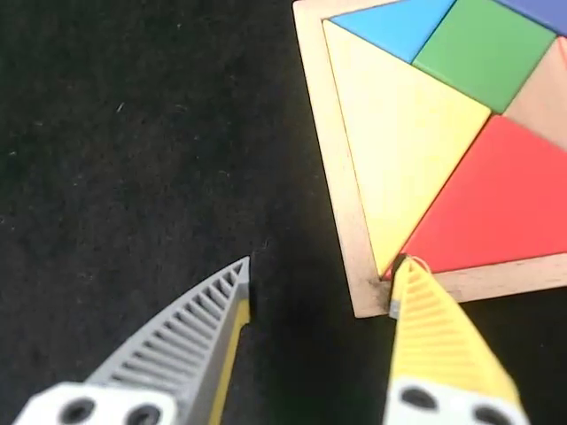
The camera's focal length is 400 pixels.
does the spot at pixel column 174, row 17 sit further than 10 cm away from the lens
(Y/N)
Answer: Y
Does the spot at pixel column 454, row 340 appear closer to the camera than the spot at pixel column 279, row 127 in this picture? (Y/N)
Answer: Y
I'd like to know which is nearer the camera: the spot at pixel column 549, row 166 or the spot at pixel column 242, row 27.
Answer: The spot at pixel column 549, row 166
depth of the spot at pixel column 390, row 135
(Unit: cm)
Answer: 14.6 cm
